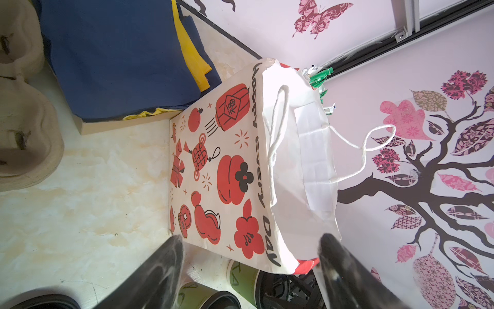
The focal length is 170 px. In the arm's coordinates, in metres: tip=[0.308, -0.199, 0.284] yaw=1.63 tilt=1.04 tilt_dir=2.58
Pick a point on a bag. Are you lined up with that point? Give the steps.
Bag: at (254, 187)
Spot straight below the gripper: (128, 222)
Error right in the picture ≈ 0.057 m
Error up in the picture ≈ 0.038 m
Picture right, in the arm's axes = (cos(yaw), sin(yaw)) = (cos(1.63), sin(1.63)) = (-0.059, 0.998)
Picture up, in the arm's axes = (-sin(yaw), cos(yaw)) = (-0.998, -0.059)
Move = error right × picture right + error up × picture up = 0.057 × (-0.059, 0.998) + 0.038 × (-0.998, -0.059) = (-0.041, 0.055) m
Goal = tip + move = (0.308, -0.199) + (-0.041, 0.055) = (0.267, -0.144) m
Length of the move = √((-0.041)² + 0.055²) = 0.069 m
Lined up (within 0.02 m)? 0.069 ≥ 0.02, so no
